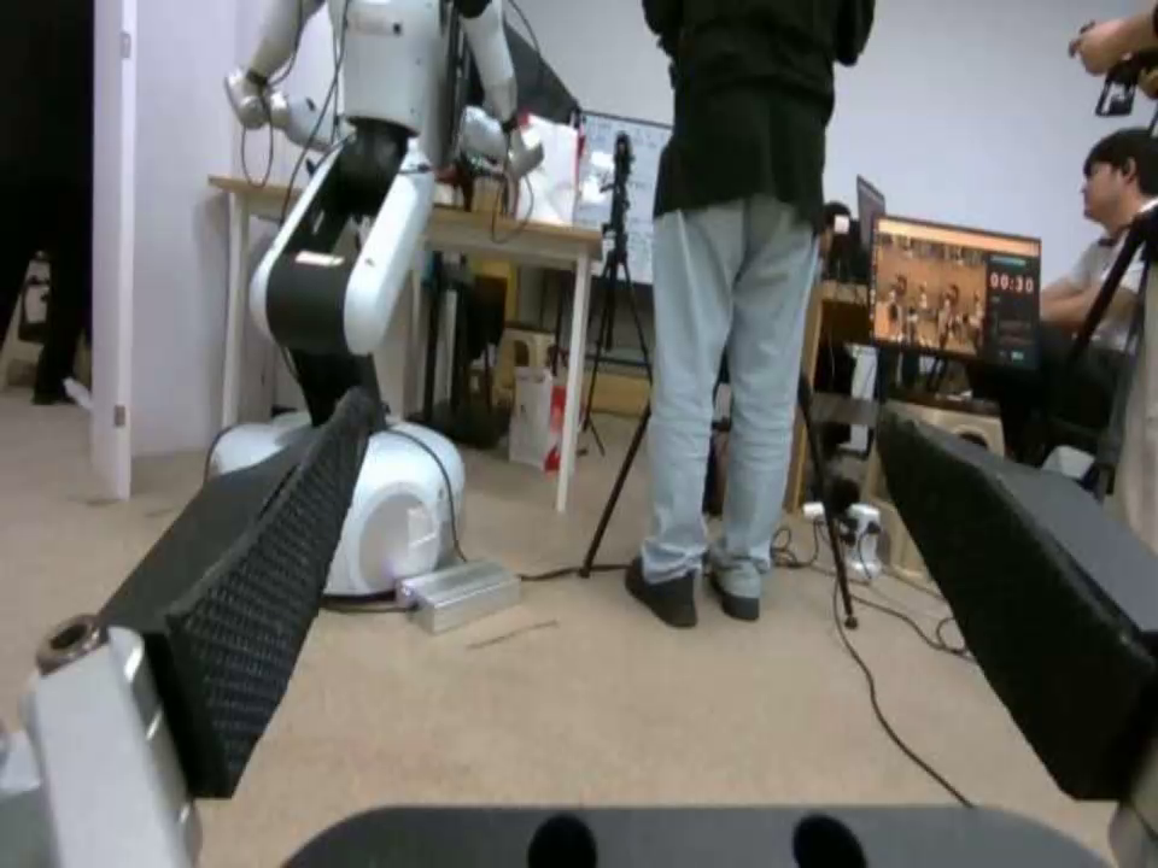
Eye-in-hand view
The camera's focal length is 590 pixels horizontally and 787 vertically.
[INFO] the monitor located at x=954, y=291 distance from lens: 186 centimeters
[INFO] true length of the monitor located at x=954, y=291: 56 centimeters
